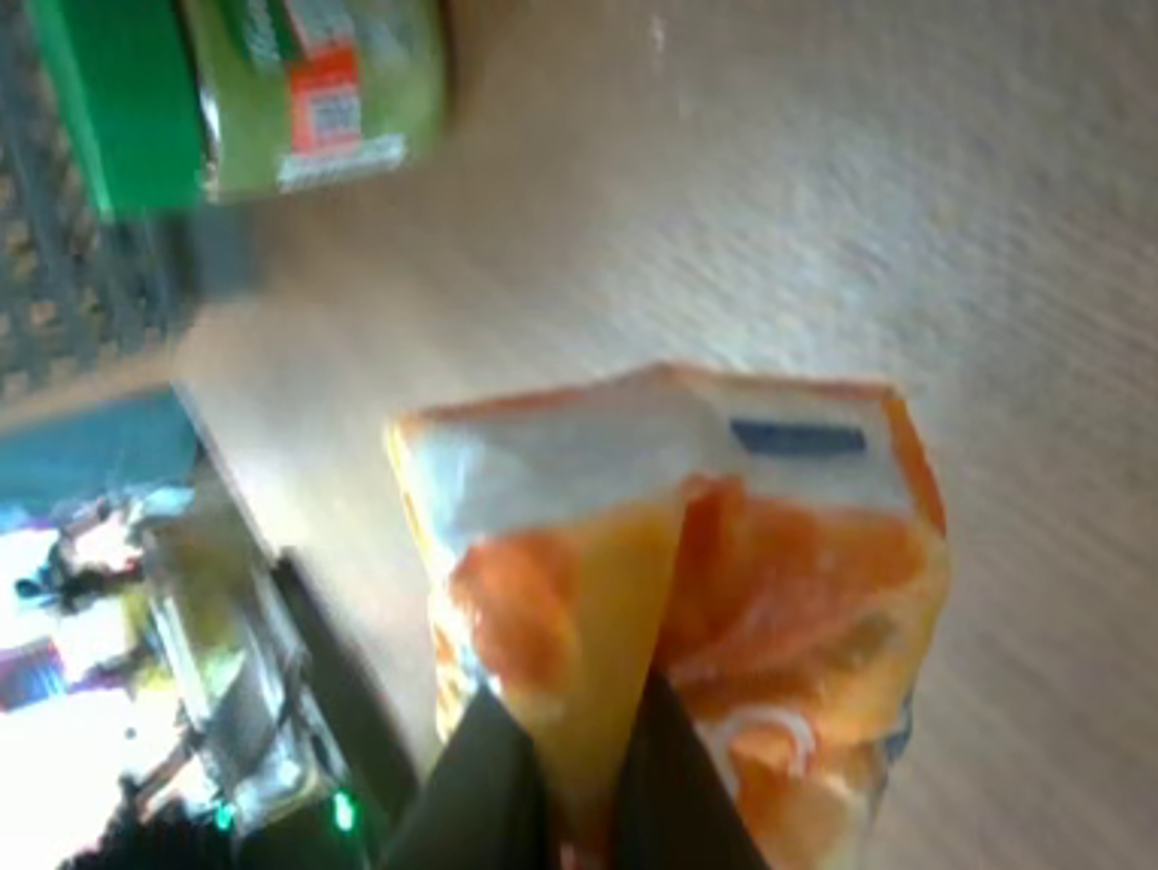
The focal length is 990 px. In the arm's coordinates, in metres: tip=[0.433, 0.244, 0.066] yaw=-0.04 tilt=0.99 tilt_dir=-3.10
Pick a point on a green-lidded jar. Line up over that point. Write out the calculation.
Green-lidded jar: pixel (234, 16)
Going straight down, the gripper lands at: (1042, 479)
Offset right in the image ≈ -0.166 m
Offset up in the image ≈ 0.041 m
Image right, in the arm's axes = (cos(yaw), sin(yaw)) = (cos(-0.04), sin(-0.04)) = (0.999, -0.040)
Image up, in the arm's axes = (-sin(yaw), cos(yaw)) = (0.040, 0.999)
Move = offset right * image right + offset up * image up = -0.166 * (0.999, -0.040) + 0.041 * (0.040, 0.999) = (-0.164, 0.048) m
Goal = tip + move = (0.433, 0.244) + (-0.164, 0.048) = (0.269, 0.292) m
Length of the move = sqrt((-0.164)^2 + 0.048^2) = 0.171 m
Lined up to begin with (within 0.02 m)? 0.171 >= 0.02, so no
